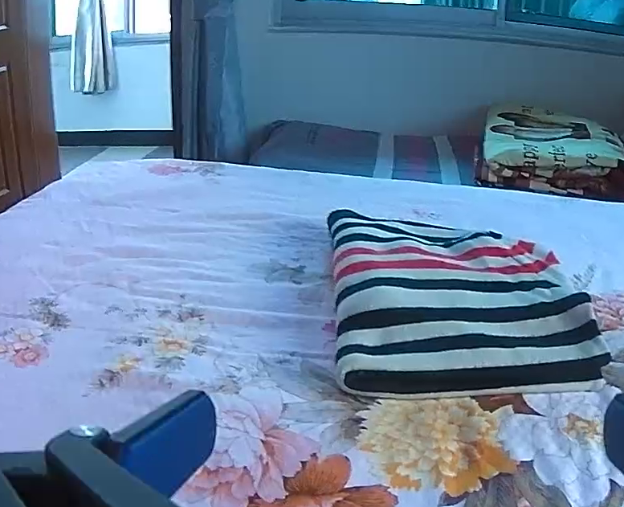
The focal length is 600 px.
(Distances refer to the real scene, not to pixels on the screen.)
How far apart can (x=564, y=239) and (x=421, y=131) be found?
5.111 ft

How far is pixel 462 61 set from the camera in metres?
2.103

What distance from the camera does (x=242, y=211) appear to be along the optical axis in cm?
77.8

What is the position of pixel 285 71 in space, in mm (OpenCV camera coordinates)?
(-115, -689, 2200)

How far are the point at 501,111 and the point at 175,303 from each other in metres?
1.771

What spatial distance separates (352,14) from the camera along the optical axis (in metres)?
2.133

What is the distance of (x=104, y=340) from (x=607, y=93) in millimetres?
2154

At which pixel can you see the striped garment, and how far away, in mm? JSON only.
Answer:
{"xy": [461, 308], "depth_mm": 442}

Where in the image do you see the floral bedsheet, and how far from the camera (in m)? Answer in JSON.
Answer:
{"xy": [108, 288], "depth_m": 0.564}

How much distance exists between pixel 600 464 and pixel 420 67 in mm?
2017

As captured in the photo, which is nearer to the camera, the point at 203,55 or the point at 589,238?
the point at 589,238

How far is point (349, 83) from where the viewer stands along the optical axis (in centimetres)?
219.1

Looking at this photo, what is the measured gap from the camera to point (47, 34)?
2372 mm

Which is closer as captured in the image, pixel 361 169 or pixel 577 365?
pixel 577 365

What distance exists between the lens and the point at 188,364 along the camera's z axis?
1.450 ft

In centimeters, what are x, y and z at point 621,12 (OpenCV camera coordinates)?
(122.3, -99.7, 204.2)

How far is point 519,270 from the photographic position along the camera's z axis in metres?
0.499

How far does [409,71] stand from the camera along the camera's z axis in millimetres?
2146

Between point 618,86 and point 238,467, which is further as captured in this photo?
point 618,86
